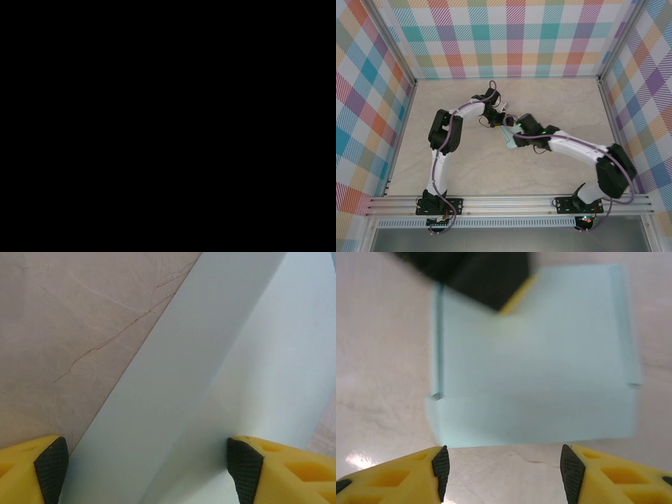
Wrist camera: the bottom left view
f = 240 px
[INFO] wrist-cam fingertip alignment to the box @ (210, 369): 0.020 meters to the right, then 0.036 meters up
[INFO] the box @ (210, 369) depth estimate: 0.076 meters
